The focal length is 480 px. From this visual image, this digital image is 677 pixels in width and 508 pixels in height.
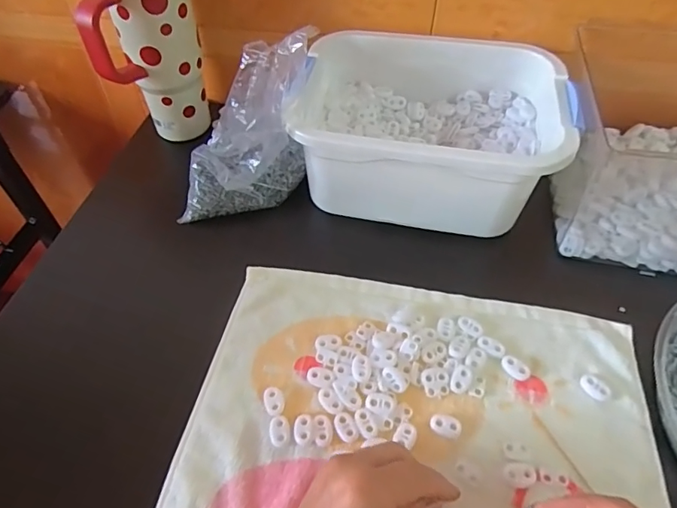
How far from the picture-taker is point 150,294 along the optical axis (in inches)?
27.30

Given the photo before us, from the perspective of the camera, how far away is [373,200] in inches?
18.39

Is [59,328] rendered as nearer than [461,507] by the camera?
No

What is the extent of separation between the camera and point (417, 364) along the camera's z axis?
40.1 cm

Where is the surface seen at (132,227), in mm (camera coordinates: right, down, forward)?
(-278, -36, 626)

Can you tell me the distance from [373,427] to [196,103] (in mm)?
421

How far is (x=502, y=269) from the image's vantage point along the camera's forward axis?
503mm

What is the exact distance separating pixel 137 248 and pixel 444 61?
46.4cm

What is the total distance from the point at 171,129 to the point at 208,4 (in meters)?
0.16

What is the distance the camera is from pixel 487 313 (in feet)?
1.44

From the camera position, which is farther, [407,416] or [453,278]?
[453,278]

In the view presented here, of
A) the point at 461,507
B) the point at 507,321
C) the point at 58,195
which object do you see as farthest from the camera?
the point at 58,195

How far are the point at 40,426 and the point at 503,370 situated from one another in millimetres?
545

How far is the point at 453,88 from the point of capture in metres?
0.54

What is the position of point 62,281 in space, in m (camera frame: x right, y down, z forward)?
(-0.320, 0.031, 0.535)

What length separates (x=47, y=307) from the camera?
529mm

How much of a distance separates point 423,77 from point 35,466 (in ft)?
2.19

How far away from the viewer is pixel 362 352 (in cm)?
41.4

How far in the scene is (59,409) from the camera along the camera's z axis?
60.4cm

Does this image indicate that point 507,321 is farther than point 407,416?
Yes

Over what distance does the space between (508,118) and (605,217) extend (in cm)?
13.4

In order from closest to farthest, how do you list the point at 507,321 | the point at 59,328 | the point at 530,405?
the point at 530,405, the point at 507,321, the point at 59,328

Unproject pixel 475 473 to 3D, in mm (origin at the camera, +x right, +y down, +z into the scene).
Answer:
(94, 152, 358)
